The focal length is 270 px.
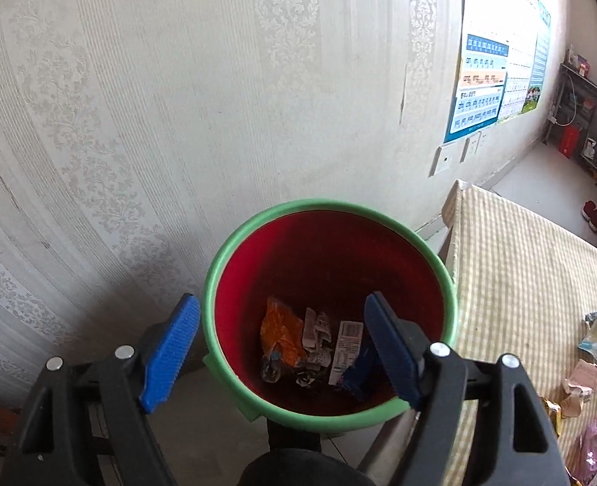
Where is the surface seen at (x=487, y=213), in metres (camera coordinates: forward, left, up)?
(0.329, -0.283, 0.039)

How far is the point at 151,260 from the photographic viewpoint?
1.161ft

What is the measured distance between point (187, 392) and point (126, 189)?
614 millimetres

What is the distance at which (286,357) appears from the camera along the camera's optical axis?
351 millimetres

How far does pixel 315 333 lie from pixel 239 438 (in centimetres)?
43.5

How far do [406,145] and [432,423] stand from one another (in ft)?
1.758

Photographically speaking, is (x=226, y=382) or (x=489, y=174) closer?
(x=226, y=382)

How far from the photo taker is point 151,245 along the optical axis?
0.337 m

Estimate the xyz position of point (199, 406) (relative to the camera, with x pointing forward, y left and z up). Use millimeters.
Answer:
(603, 261, -451)

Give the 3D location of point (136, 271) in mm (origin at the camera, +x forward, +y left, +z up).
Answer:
(349, 242, -46)

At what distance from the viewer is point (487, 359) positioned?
0.673 feet

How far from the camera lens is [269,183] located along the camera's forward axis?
377 mm

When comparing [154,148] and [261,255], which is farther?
[261,255]

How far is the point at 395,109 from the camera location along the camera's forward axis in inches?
16.02

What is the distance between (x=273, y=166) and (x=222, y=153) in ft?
0.260

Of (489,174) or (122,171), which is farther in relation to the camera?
(489,174)

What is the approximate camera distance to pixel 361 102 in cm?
36.1

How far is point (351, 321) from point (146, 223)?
1.114 feet

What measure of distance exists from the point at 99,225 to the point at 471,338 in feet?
1.464

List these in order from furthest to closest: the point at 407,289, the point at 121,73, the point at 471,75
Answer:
1. the point at 471,75
2. the point at 407,289
3. the point at 121,73

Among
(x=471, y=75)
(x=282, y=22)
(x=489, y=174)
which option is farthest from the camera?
(x=489, y=174)

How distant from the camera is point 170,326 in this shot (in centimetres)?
8.8

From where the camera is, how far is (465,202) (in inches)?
13.71
